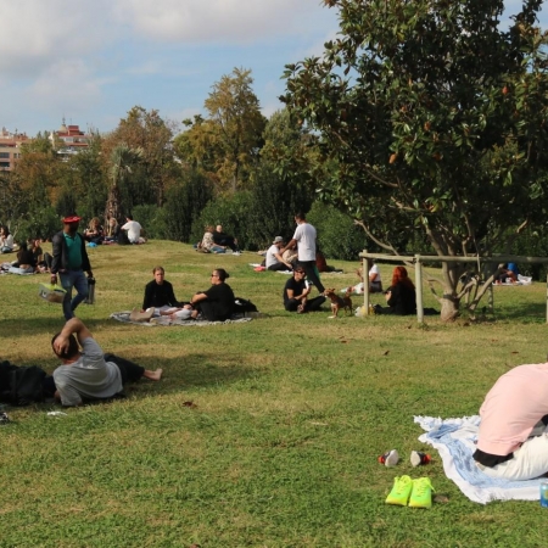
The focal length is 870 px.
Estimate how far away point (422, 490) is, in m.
5.820
